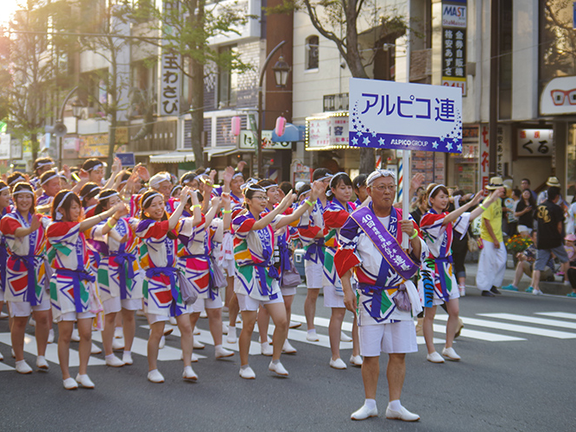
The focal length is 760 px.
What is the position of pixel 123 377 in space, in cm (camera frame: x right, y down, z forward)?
(-166, 163, 770)

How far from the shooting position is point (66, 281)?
7.16 meters

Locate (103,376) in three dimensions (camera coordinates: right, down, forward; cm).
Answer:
(-188, 163, 774)

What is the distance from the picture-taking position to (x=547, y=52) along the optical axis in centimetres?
2223

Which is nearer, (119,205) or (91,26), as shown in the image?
(119,205)

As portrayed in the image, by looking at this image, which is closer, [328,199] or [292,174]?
[328,199]

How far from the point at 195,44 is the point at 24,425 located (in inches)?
748

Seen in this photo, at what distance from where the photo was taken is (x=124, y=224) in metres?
8.37

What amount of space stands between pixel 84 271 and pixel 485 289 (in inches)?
348

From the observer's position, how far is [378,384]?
7449 millimetres

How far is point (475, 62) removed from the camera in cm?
2376

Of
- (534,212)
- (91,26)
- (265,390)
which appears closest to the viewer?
(265,390)

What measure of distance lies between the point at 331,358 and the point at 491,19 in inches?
694

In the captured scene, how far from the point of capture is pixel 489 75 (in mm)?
23543

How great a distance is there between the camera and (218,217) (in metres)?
10.6

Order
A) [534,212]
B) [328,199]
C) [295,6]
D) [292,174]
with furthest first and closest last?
[292,174] → [295,6] → [534,212] → [328,199]

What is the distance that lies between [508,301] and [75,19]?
89.8ft

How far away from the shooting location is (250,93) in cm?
3550

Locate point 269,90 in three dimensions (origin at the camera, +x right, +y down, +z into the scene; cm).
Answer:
(-82, -566, 3431)

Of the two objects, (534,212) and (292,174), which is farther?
(292,174)

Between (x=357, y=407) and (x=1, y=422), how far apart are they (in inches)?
115

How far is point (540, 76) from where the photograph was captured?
2250 cm

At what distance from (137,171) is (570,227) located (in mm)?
9327
